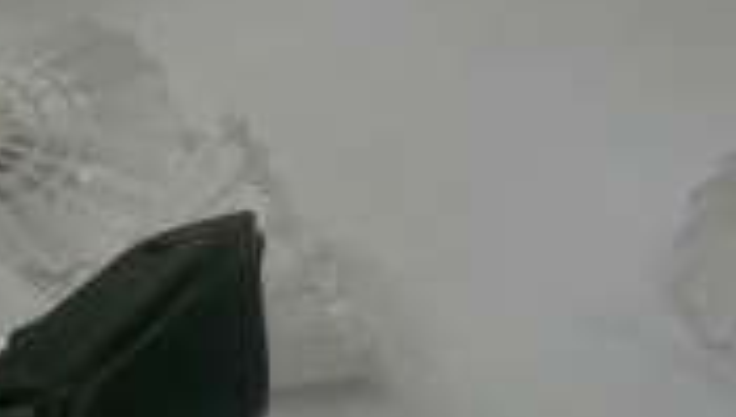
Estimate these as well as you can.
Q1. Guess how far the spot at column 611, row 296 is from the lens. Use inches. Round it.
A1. 9 in

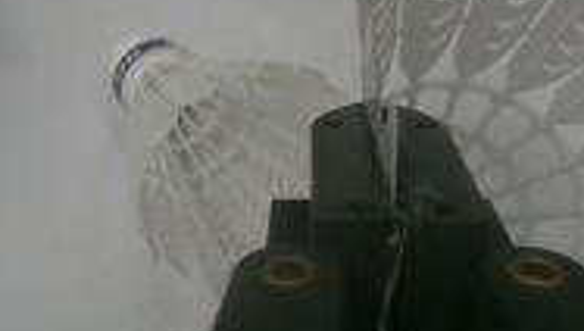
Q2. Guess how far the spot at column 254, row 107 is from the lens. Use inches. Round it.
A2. 8 in

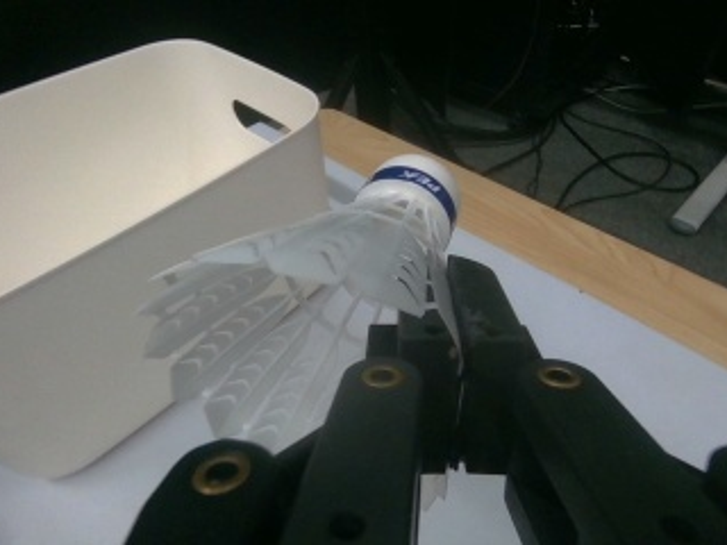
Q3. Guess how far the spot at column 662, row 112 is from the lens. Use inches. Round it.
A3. 65 in

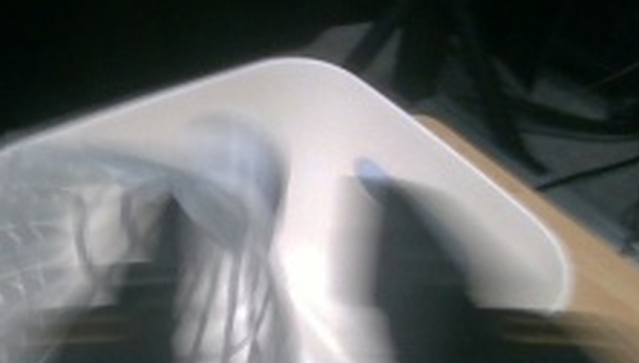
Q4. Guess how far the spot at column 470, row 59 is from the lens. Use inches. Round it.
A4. 58 in

